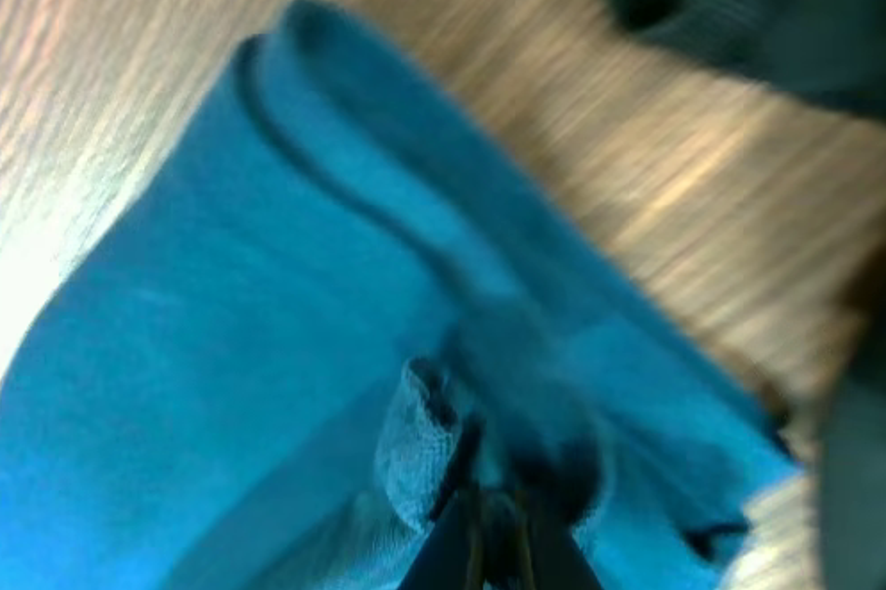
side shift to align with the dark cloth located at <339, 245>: left by 3 centimetres
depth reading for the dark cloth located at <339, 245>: 10 centimetres
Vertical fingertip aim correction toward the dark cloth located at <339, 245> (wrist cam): up
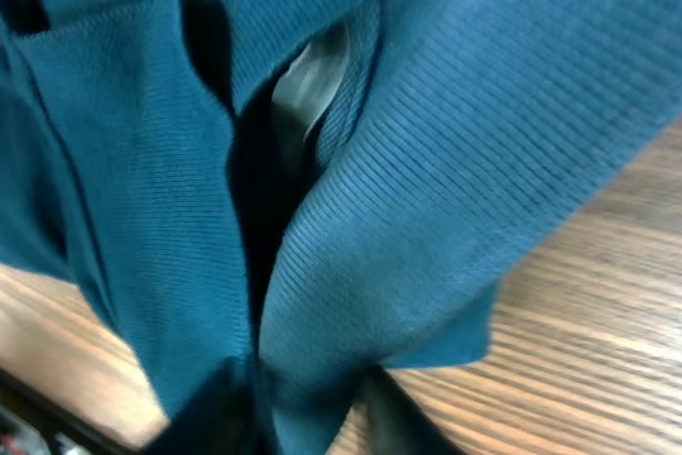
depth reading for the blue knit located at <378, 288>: 9 centimetres
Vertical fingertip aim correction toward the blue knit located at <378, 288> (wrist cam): up
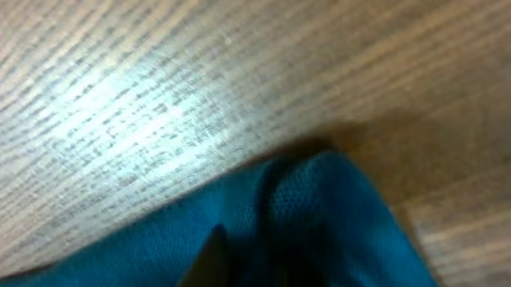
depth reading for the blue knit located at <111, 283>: 13 centimetres
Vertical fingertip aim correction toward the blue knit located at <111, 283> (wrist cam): down
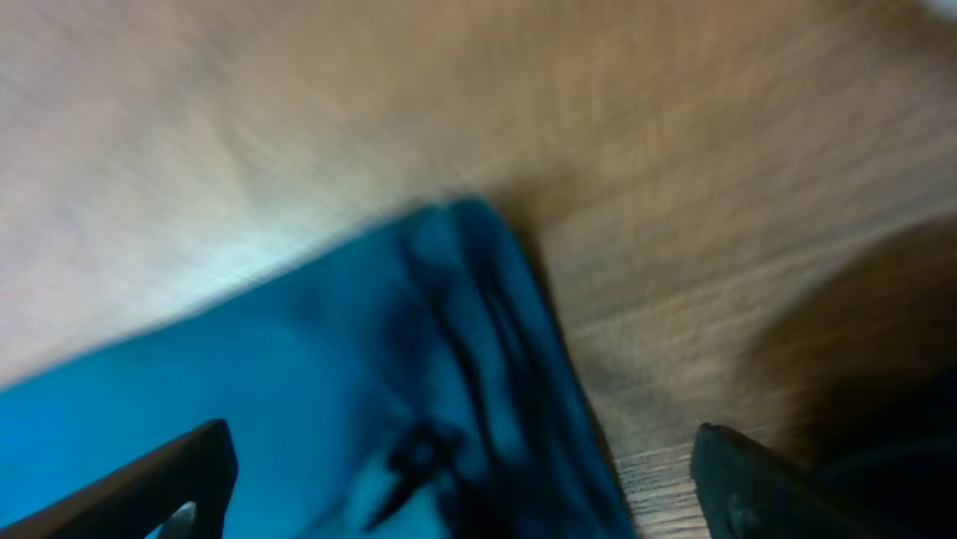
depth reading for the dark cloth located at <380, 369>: 15 centimetres
